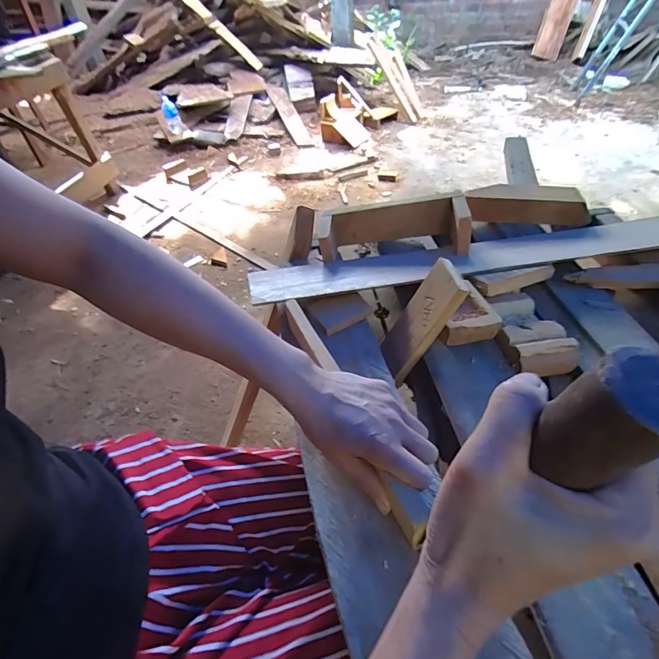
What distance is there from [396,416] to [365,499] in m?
0.087

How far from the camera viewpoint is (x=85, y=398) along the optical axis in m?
1.320

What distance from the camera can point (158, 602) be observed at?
0.326 m

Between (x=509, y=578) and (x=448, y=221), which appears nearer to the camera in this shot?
(x=509, y=578)

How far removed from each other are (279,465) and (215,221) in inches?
75.30

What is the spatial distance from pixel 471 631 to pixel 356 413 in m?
0.186

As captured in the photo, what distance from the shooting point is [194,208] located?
2.139 m

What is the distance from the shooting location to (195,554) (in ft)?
1.261

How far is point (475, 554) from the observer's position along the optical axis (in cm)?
16.1

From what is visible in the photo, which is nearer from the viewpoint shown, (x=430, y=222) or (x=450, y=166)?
(x=430, y=222)

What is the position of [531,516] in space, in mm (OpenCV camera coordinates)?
(77, 71, 153)

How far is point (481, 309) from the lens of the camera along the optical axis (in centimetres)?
48.0

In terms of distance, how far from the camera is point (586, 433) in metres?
0.131

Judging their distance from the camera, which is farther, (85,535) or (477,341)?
(477,341)

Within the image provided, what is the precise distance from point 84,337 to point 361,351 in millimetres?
1431

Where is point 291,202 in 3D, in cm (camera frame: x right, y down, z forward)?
(-20.8, -69.0, 218.1)

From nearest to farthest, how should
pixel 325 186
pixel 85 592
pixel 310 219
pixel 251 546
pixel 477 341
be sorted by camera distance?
pixel 85 592 < pixel 251 546 < pixel 477 341 < pixel 310 219 < pixel 325 186

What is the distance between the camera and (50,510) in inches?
10.95

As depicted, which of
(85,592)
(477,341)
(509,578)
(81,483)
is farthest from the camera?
(477,341)

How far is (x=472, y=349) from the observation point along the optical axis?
1.530ft

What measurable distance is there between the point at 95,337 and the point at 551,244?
1543mm

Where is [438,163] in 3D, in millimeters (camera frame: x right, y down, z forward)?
(698, -1067, 2569)

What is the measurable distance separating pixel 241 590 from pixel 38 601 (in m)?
0.195
